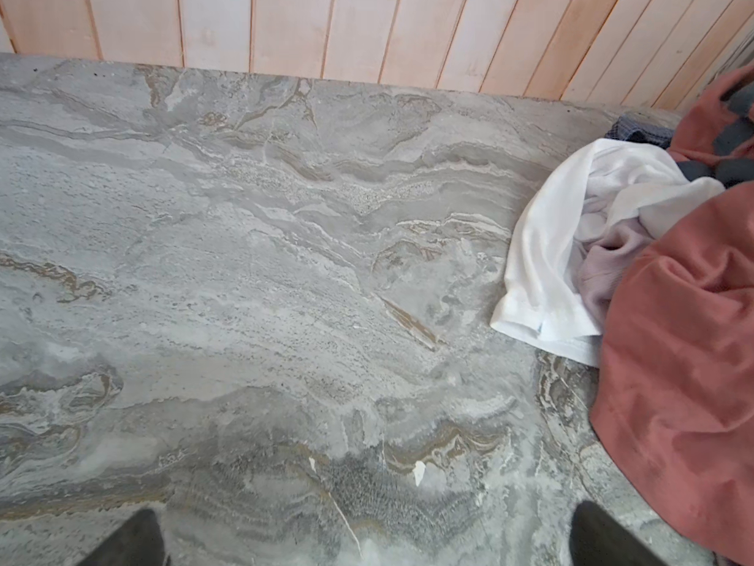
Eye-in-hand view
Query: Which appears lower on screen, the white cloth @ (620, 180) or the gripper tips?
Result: the gripper tips
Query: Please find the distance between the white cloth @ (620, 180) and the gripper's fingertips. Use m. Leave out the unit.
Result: 0.352
